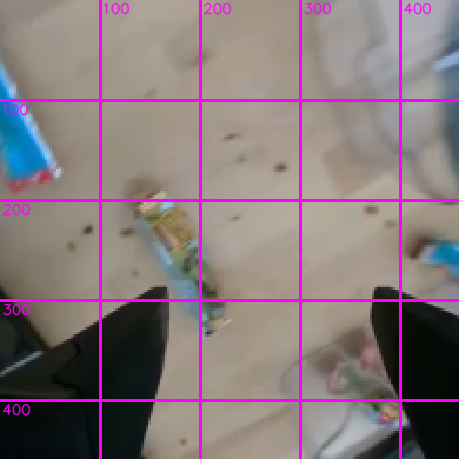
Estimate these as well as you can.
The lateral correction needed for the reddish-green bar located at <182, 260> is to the left.
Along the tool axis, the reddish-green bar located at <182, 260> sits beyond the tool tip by 216 mm.
